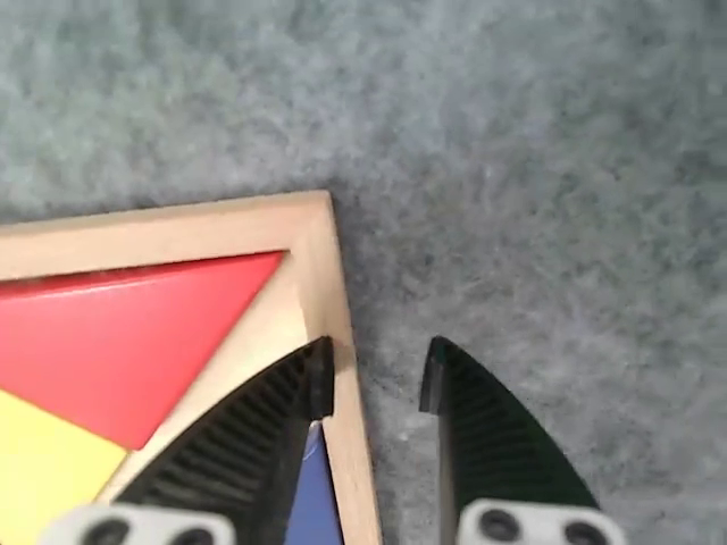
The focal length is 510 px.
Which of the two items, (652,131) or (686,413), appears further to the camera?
(686,413)

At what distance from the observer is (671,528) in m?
0.156

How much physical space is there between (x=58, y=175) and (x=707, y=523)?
201 mm

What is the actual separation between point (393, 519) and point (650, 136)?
126 millimetres

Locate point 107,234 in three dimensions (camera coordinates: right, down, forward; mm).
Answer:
(-54, -7, 111)

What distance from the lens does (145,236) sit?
111 mm

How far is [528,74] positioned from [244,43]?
0.055 metres

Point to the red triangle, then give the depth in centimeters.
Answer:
[125,341], 12.2 centimeters

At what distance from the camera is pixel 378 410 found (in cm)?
14.0

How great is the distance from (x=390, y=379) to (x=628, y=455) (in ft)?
0.230

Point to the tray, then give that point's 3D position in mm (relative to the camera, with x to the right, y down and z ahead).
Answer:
[324, 257], at (-7, -2, 113)

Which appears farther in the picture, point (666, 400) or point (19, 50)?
point (666, 400)

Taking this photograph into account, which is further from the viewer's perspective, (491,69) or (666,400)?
(666,400)

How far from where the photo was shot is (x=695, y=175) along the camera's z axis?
0.108 m

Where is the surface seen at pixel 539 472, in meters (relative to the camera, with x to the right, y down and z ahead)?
(0.030, 0.034, 0.085)

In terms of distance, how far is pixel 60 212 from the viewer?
0.388ft

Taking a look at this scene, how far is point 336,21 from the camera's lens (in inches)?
3.85

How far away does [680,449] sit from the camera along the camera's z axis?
0.141 meters

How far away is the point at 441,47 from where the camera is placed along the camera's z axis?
99 millimetres
